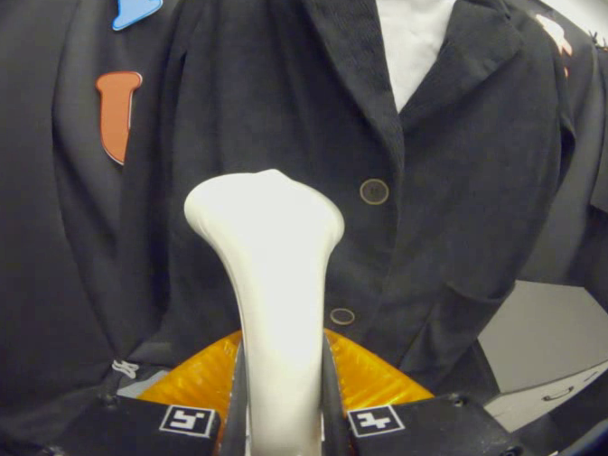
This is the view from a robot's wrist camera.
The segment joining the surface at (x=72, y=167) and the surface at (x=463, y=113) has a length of 86.3 cm.
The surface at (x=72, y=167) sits 60.8 cm from the camera.
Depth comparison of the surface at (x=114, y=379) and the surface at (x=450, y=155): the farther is the surface at (x=114, y=379).
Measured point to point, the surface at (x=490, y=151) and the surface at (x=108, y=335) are 133.2 cm apart.
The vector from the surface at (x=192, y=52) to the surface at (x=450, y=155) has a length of 21.1 cm.
